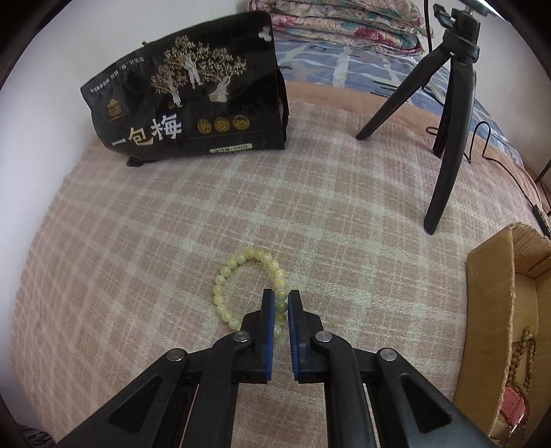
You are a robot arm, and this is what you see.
Identify the one closer to the camera: the spot at pixel (376,88) or the black snack bag at pixel (193,93). Answer in a sentence.
The spot at pixel (376,88) and the black snack bag at pixel (193,93) differ in depth, and the closer of them is the black snack bag at pixel (193,93).
is the blanket at pixel (138,241) nearer to camera compared to the spot at pixel (252,68)
Return a boolean.
false
Work out how much farther the spot at pixel (172,193) lies from the camera than the spot at pixel (142,291) does. Answer in a sentence.
The additional distance from the camera to the spot at pixel (172,193), beyond the spot at pixel (142,291), is 4.5 cm.
How far is the blanket at pixel (138,241) from the black snack bag at pixel (193,93)? Answer in a sentence.
The 3D distance between the blanket at pixel (138,241) and the black snack bag at pixel (193,93) comes to 15.0 cm.
